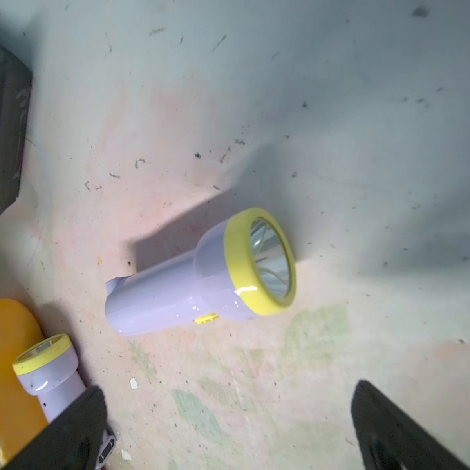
| the lilac flashlight located at (187, 288) L/R | Left |
| the lilac flashlight located at (187, 288) distance from viewpoint | 5.2in |
| the lilac flashlight located at (187, 288) vertical misalignment, end effector frame | Up 0.4in |
